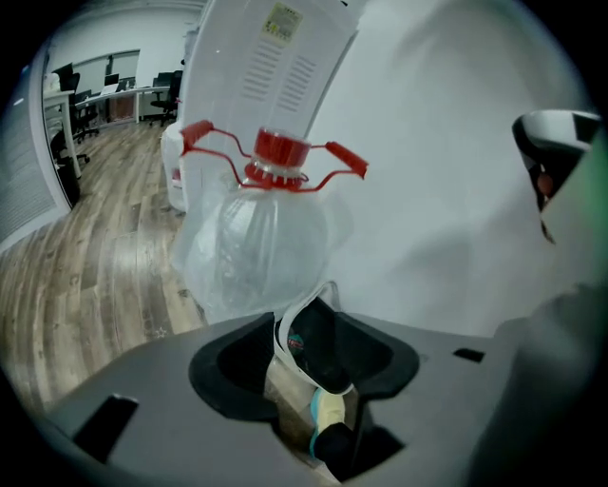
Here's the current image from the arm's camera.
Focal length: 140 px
From where this photo was taken, how far away is the spot at x=332, y=252? 0.370m
What is the depth value of the spot at x=264, y=162? 0.137m
For the spot at x=360, y=179 and the spot at x=344, y=233, whose distance to the camera is larger? the spot at x=344, y=233
Please estimate how far the spot at x=174, y=180 lies from the spot at x=360, y=179. 0.731m
Which of the spot at x=261, y=180 or the spot at x=376, y=167 is the shorter distance from the camera? the spot at x=261, y=180
i need the depth for the spot at x=174, y=180 0.478m
how far between the spot at x=261, y=180 and the spot at x=376, y=167 0.219m
Find the real distance, not the image one, between the spot at x=332, y=252 and the spot at x=264, y=162. 0.282m
